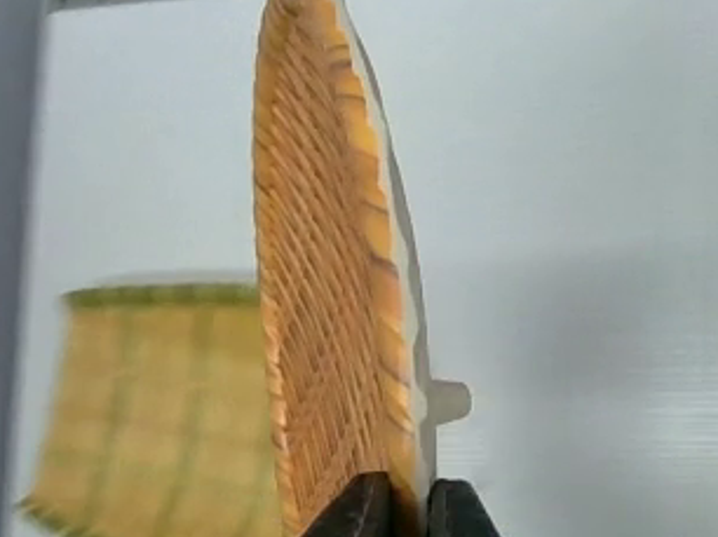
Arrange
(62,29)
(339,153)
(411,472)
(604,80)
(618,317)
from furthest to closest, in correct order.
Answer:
(62,29) → (604,80) → (618,317) → (339,153) → (411,472)

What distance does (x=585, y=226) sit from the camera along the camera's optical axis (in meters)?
0.473

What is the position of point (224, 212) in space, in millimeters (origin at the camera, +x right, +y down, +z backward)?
(-77, -31, -549)

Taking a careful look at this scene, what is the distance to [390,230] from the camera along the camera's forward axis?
13.9 centimetres

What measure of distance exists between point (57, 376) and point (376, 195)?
1.507 ft

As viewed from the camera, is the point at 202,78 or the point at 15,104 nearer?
the point at 202,78

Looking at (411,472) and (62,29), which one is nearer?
(411,472)

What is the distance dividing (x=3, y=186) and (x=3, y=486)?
0.622ft

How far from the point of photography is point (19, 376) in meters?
0.576

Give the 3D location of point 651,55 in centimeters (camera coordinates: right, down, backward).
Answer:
(15.3, -11.1, -48.1)

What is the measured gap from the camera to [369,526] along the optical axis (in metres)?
0.120

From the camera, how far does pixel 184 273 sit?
54.9cm

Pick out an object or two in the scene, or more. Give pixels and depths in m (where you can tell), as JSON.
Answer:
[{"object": "yellow-green plate", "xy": [153, 432], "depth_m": 0.498}, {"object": "orange plate", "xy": [329, 280]}]

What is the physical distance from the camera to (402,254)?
0.459 ft

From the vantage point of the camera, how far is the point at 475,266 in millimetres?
489

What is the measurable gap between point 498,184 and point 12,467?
33.7 centimetres

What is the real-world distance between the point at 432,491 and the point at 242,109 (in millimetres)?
450

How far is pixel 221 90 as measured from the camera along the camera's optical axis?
56.8 centimetres
